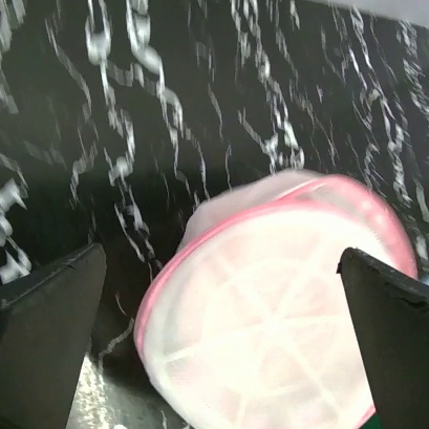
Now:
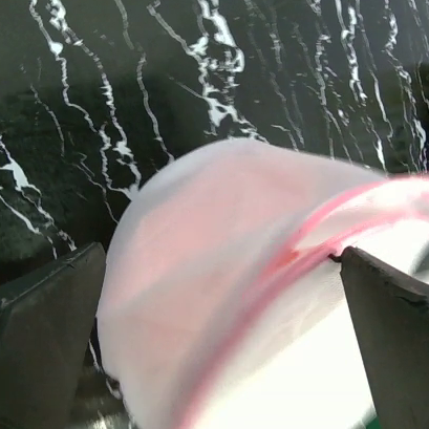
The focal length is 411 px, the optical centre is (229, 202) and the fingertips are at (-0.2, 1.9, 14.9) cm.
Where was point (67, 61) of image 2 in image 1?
[179, 144]
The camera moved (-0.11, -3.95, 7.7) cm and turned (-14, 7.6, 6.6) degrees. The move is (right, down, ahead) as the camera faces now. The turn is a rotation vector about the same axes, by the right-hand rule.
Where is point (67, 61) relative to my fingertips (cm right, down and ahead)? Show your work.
Match in image 1: (179, 144)
Lens distortion: small
With the camera's turn undone = (179, 144) rotated by (14, -7.6, -6.6) degrees = (104, 43)
Disparity in x = 104 - 67 = 37 px
Pixels from centre = 104 - 229 = -125 px
Depth = (focal length * move right - pixels from centre * move ahead) / disparity = (411 * (-0.11) - (-125) * 7.7) / 37 = (-45.21 - (-962.5)) / 37 = 917.29 / 37 = 24.8 cm
Right of the camera ~ -9.9 cm
Down from the camera ~ -8.6 cm
From the fingertips = (right, down, depth) - fingertips = (-9.9, -8.6, 24.8) - (-0.2, 1.9, 14.9) = (-9.7, -10.5, 9.9) cm
Between the fingers? no
